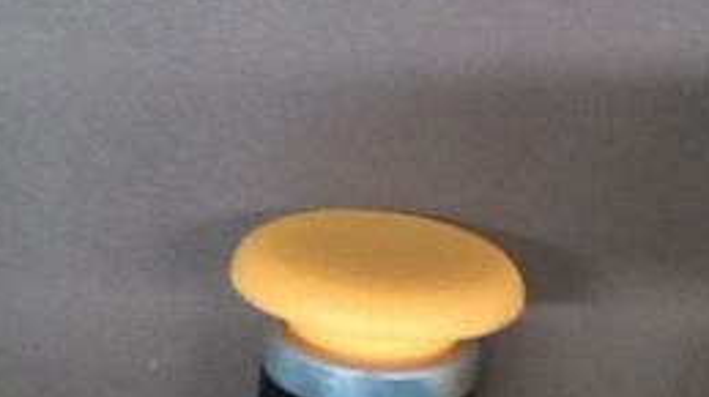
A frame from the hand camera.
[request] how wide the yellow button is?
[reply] 1.5 inches
